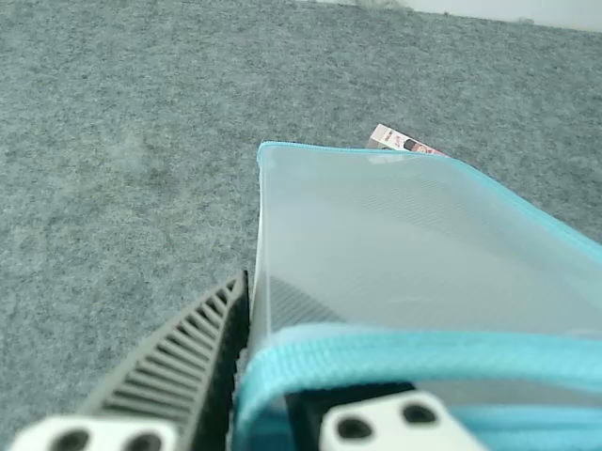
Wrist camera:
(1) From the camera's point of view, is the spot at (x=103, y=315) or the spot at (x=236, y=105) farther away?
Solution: The spot at (x=236, y=105).
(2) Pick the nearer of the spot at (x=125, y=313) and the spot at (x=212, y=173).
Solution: The spot at (x=125, y=313).
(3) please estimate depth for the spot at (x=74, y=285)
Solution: 20.3 centimetres.
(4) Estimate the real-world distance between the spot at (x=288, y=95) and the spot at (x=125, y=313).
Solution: 16.4 centimetres.
